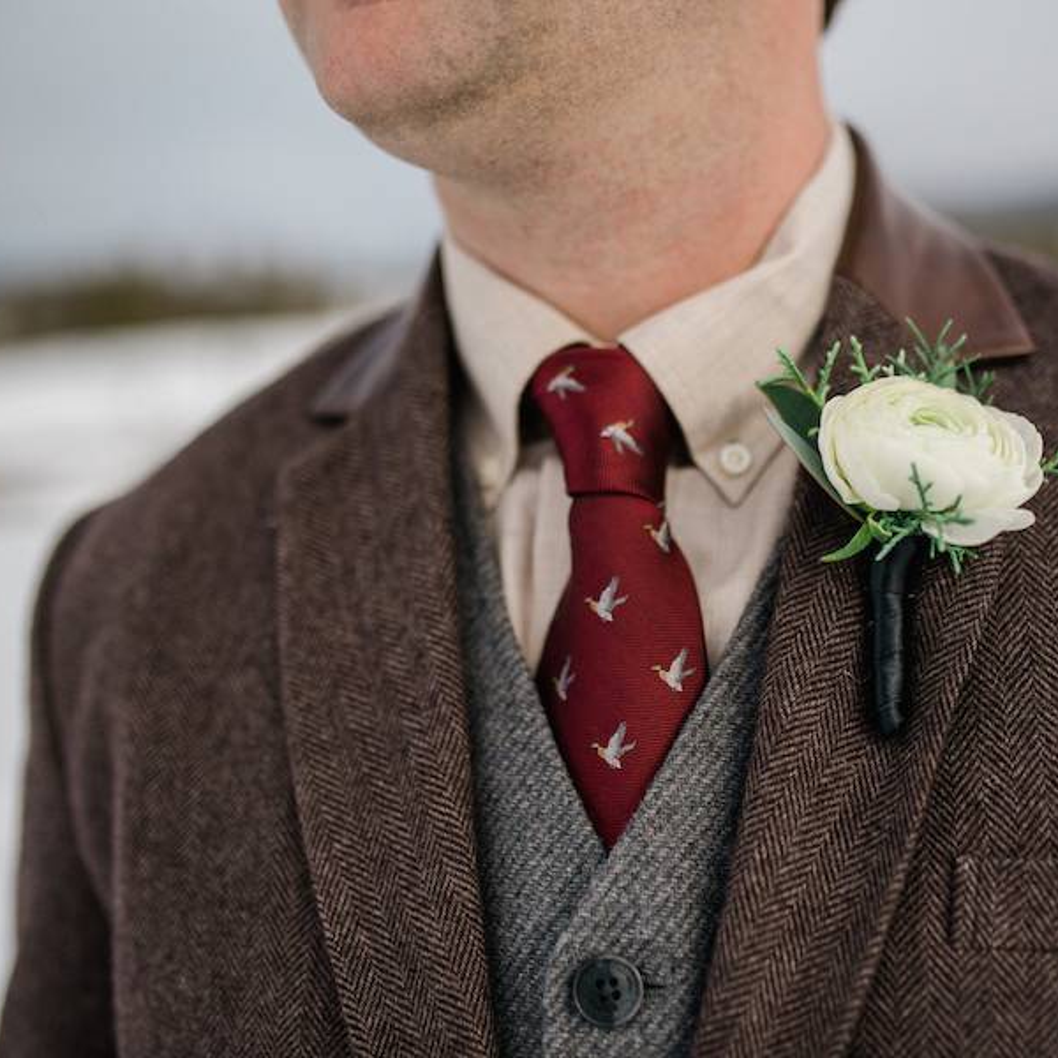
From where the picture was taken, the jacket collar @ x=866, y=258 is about 52.3 cm away.
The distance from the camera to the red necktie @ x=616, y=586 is 48.9 cm.
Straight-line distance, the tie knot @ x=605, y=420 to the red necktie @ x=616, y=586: 5.7 cm.
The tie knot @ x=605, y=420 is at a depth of 51.0 cm.
